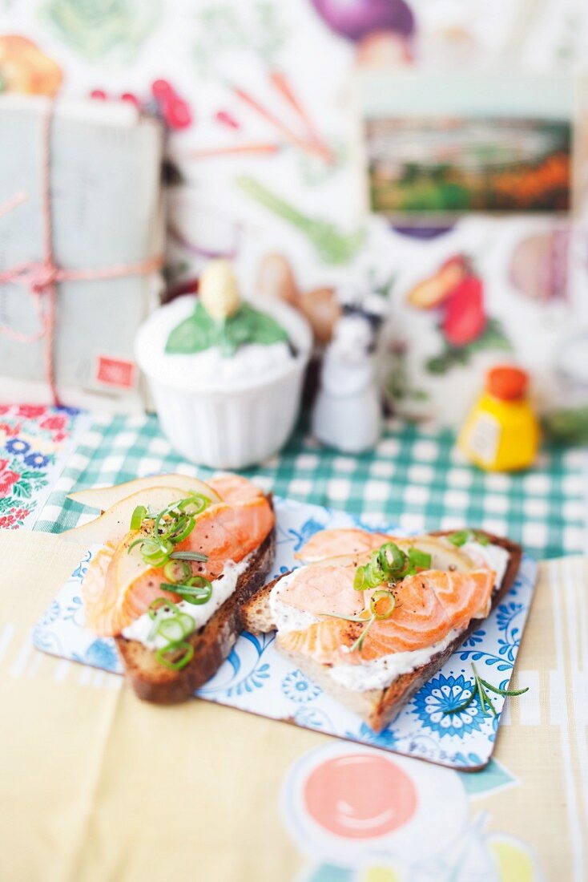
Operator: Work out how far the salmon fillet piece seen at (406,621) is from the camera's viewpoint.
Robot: It's about 59.4cm away.
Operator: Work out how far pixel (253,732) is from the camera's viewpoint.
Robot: It's about 57.2cm away.
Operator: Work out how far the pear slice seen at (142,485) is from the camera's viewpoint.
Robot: It's about 64.8cm away.
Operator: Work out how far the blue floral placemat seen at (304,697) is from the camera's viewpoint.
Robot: It's about 58.6cm away.
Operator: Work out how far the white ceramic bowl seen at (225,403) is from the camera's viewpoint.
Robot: It's about 69.8cm away.
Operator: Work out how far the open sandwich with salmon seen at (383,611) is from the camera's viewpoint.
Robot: It's about 59.5cm away.
